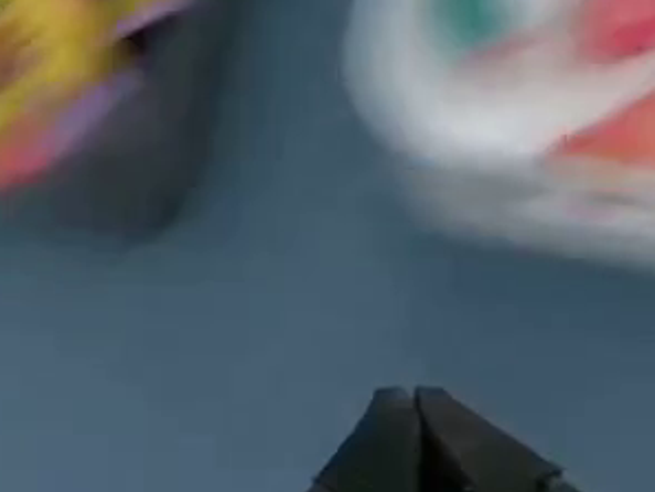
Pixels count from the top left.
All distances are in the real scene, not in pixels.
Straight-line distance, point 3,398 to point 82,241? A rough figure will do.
52 mm
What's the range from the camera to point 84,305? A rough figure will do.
214 mm
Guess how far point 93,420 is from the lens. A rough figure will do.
201 mm
